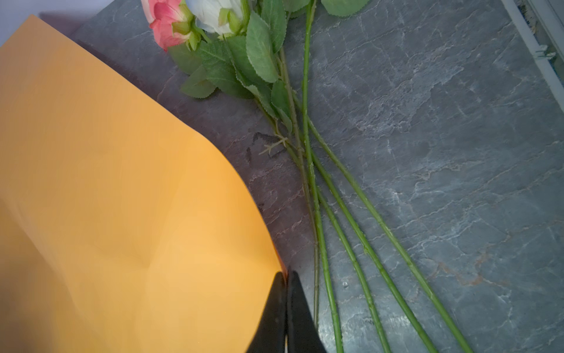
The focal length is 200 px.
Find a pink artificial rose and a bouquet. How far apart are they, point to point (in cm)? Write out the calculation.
Pink artificial rose: at (163, 12), depth ~ 21.3 cm
Bouquet: at (222, 38), depth ~ 20.2 cm
Difference across the image ~ 7.5 cm
Depth difference = 21.3 - 20.2 = 1.1 cm
Total distance = sqrt(difference across the image**2 + depth difference**2) = sqrt(7.5**2 + 1.1**2) = 7.6 cm
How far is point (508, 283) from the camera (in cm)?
15.1
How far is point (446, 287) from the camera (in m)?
0.16
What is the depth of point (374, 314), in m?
0.17
